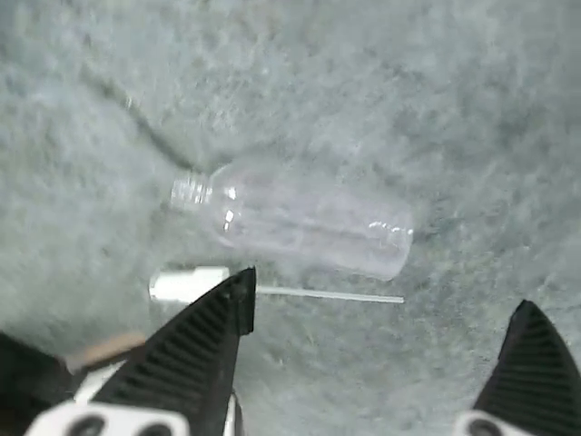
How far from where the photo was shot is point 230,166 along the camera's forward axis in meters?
0.216

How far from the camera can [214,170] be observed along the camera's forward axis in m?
0.217

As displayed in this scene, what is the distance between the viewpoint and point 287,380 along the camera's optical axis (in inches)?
10.56

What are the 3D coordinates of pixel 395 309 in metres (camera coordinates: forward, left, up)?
(0.248, -0.058, -0.055)

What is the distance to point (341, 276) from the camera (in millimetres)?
239

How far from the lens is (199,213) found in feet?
0.739

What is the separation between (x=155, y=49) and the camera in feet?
0.642

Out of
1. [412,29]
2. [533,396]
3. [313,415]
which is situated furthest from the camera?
[313,415]

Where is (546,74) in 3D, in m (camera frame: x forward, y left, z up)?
(0.196, -0.118, 0.069)

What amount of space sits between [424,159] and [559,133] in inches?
2.63

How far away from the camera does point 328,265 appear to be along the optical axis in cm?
23.7

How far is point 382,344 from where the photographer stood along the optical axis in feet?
0.845

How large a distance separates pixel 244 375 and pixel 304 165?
0.145 metres

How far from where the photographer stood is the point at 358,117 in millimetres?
206

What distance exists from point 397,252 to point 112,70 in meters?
0.176

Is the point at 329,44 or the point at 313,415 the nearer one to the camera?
the point at 329,44

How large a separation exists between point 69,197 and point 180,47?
0.332 feet

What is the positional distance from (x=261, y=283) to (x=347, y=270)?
0.051m

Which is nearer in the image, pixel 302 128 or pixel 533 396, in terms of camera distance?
pixel 533 396

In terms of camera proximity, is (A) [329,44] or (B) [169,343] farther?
(A) [329,44]

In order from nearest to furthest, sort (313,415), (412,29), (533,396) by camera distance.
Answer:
1. (533,396)
2. (412,29)
3. (313,415)

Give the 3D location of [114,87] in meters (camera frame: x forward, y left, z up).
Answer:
(0.202, 0.091, 0.064)

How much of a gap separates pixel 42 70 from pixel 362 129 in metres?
0.161
